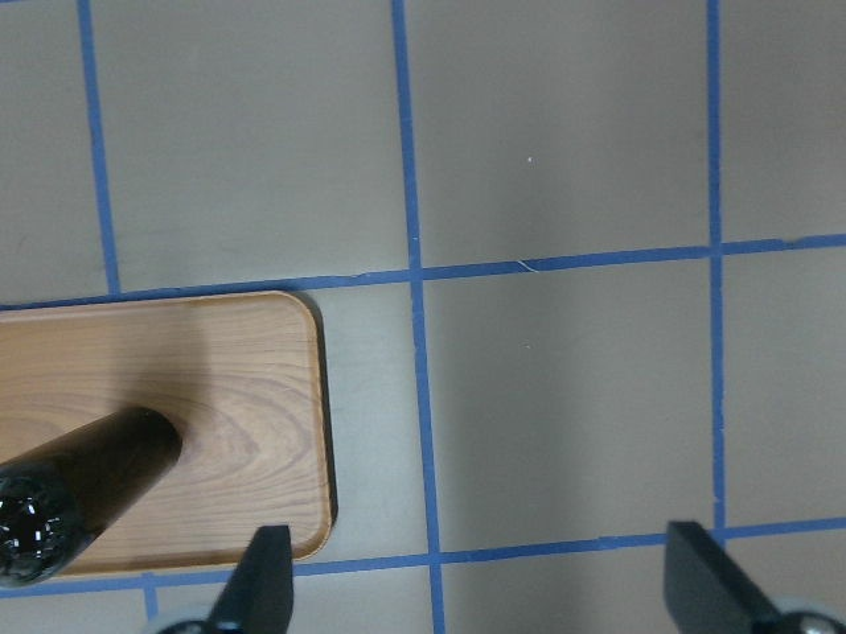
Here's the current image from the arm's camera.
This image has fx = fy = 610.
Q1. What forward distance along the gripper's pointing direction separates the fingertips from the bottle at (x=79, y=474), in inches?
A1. 7.5 in

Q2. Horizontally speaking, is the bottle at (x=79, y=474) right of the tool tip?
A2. No

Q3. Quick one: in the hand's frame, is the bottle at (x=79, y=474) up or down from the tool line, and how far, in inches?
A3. Down 2.2 in

